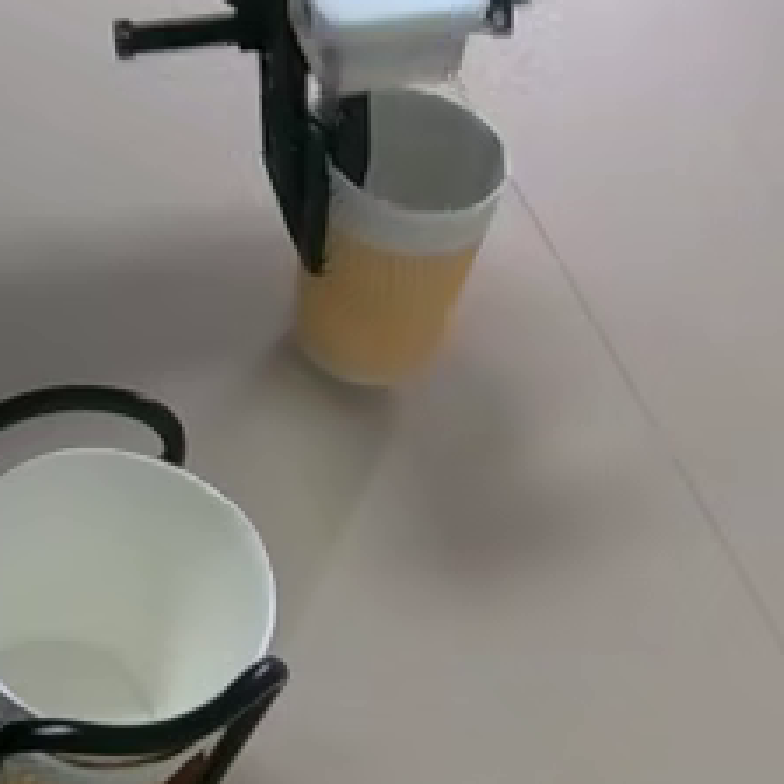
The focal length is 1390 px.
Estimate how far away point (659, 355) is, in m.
0.57
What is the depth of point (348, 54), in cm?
35.8
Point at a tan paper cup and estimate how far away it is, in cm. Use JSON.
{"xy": [400, 246], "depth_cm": 44.4}
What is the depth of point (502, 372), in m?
0.54
